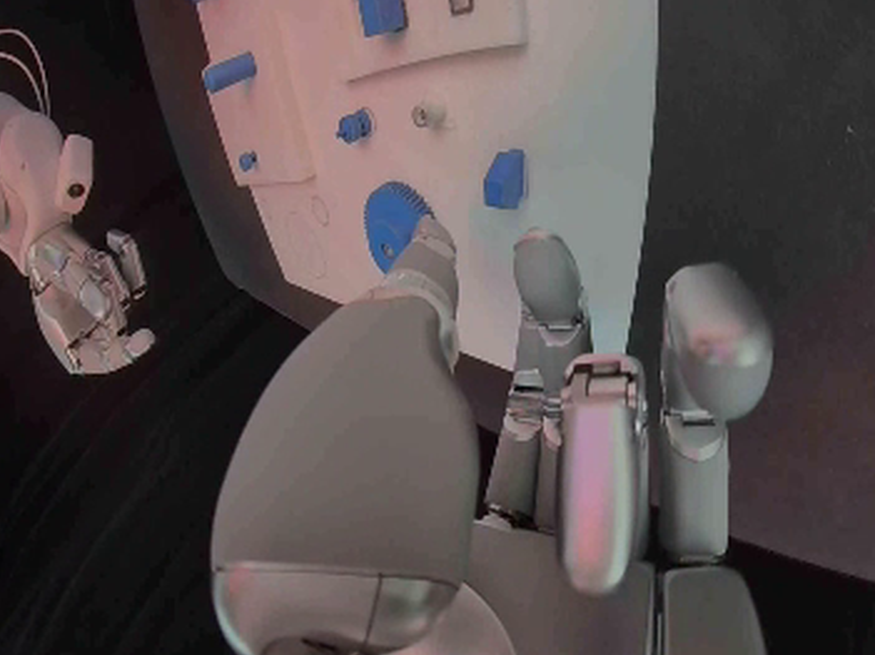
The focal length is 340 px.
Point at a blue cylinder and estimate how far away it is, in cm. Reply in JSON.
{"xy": [218, 78], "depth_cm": 17.0}
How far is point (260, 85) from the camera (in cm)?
20.5
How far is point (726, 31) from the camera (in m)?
0.079
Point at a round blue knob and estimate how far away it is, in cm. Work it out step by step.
Location: (395, 210)
Edge pixels: (370, 245), (411, 189)
Size in pixels = √((411 - 370)² + (245 - 189)²) = 69 px
Actual size ≈ 4.4 cm
Distance from the camera = focal length · actual size / size in pixels = 340 · 4.4 / 69 = 21.7 cm
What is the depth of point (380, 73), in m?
0.165
